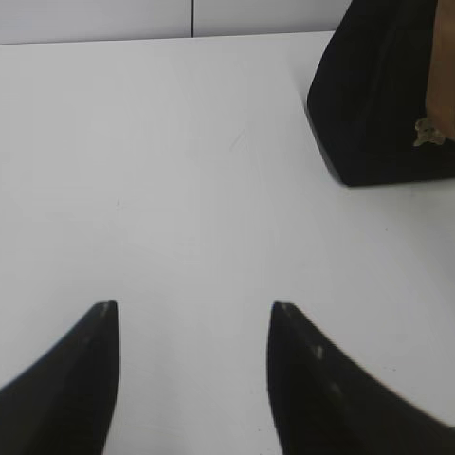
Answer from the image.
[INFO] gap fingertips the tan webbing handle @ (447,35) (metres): 0.346
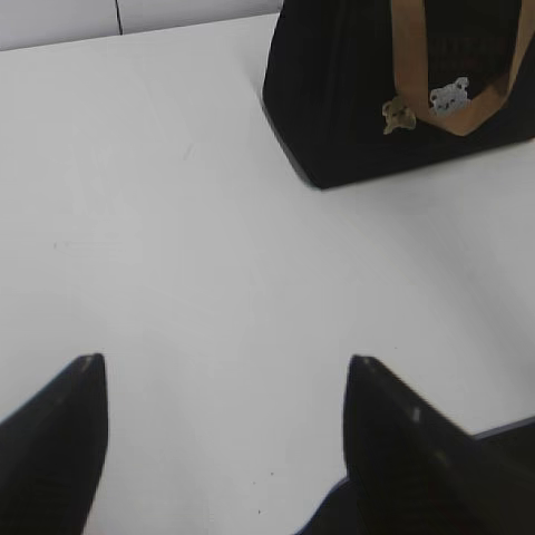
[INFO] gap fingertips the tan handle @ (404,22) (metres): 0.336
